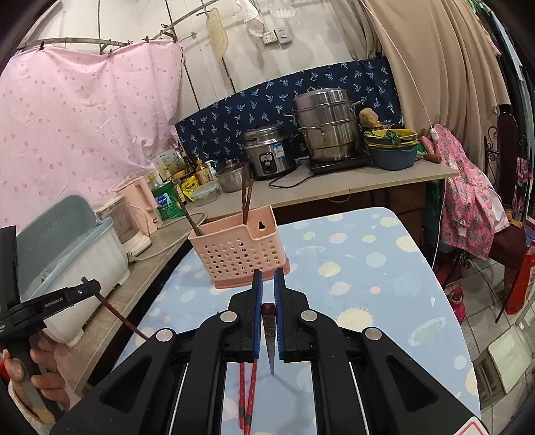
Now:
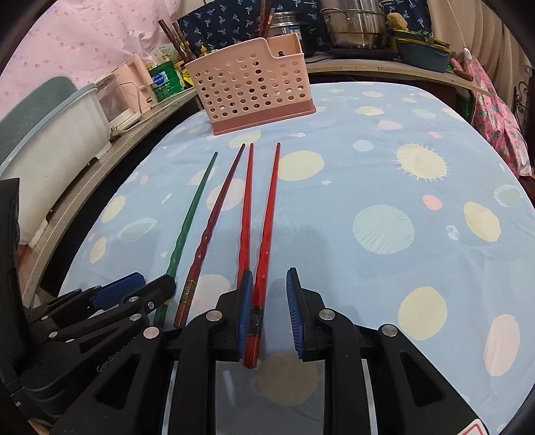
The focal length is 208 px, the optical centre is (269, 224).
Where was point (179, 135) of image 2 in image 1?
[187, 275]
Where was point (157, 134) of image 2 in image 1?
[167, 268]
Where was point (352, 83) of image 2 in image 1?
[324, 220]
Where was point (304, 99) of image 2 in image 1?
[279, 265]
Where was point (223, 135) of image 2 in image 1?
[222, 290]
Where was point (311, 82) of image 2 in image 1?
[293, 211]
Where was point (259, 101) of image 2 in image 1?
[246, 269]
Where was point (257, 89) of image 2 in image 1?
[244, 262]
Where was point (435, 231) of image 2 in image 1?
hidden
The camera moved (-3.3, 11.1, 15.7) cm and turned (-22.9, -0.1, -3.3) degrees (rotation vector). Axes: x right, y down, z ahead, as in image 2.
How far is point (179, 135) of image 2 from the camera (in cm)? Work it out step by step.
Match in image 1: (187, 275)
Lens distortion: too large to triangulate
Depth by eye ≈ 41.2 cm
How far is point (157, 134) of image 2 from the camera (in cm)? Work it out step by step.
Match in image 1: (167, 268)
Lens distortion: too large to triangulate
Depth by eye ≈ 45.0 cm
